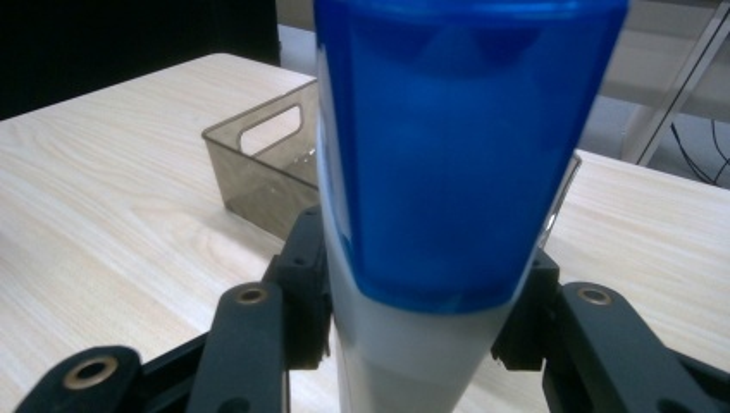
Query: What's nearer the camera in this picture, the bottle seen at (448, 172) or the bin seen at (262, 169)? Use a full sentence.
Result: Of the two, the bottle seen at (448, 172) and the bin seen at (262, 169), the one nearest the camera is the bottle.
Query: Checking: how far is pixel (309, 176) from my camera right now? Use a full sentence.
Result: The depth at pixel (309, 176) is 384 millimetres.
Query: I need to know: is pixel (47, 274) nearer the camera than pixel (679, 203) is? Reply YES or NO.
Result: YES.
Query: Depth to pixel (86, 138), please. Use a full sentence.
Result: The depth at pixel (86, 138) is 436 millimetres.
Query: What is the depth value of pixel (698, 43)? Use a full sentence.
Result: In camera coordinates, pixel (698, 43) has a depth of 1143 millimetres.
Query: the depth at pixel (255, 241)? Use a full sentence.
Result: Looking through the camera, pixel (255, 241) is about 314 millimetres away.
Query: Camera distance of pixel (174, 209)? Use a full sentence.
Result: The range from the camera to pixel (174, 209) is 343 millimetres.
